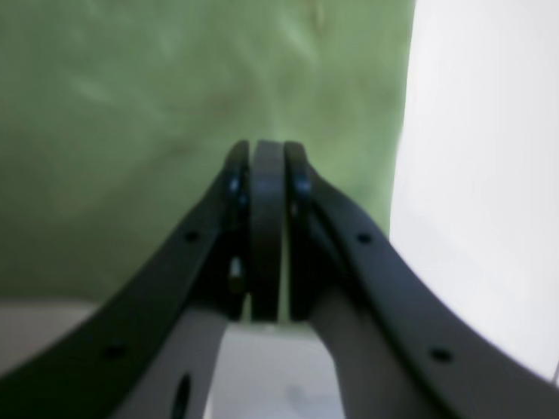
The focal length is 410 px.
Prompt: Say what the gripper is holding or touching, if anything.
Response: The gripper is over the green fabric, but it's not clear whether it is touching it.

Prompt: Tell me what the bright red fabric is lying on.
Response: The fabric is green, and it's on a white surface.

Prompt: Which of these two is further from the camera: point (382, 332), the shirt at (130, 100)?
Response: The shirt at (130, 100) lies farther out.

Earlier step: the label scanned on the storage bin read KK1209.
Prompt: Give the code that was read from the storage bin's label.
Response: KK1209

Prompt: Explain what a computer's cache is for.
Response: A cache keeps frequently used data close at hand so that it can be accessed faster.

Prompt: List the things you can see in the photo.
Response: A green piece of fabric on a white surface, with a dark gripper in front of it.

